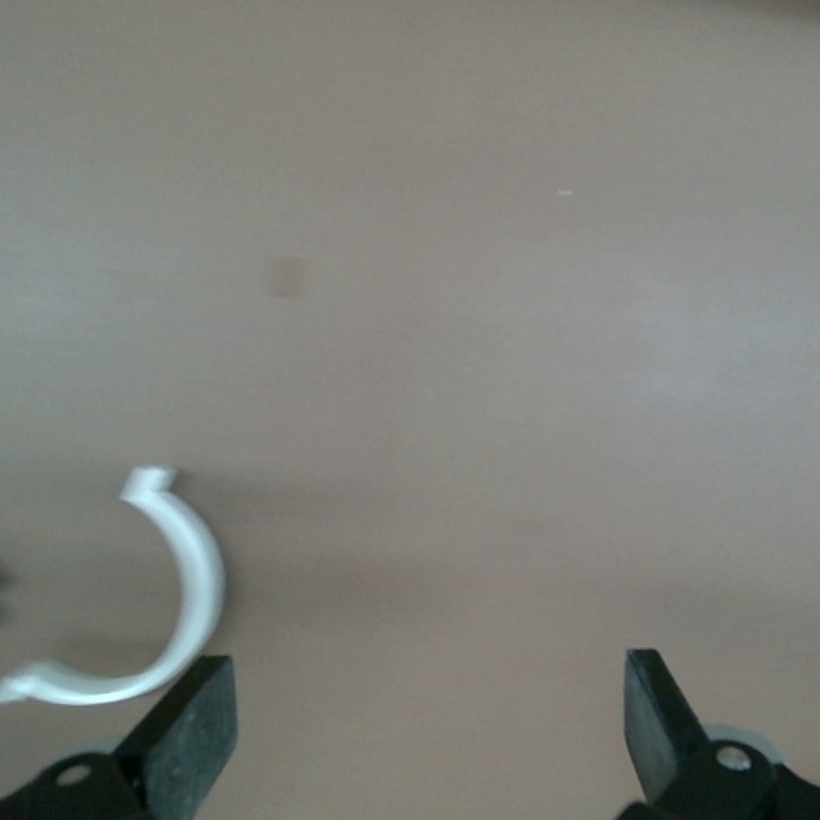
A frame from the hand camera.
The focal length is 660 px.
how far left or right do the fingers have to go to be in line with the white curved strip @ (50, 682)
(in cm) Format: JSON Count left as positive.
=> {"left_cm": 29.8}
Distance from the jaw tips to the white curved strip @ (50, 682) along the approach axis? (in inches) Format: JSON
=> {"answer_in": 11.7}
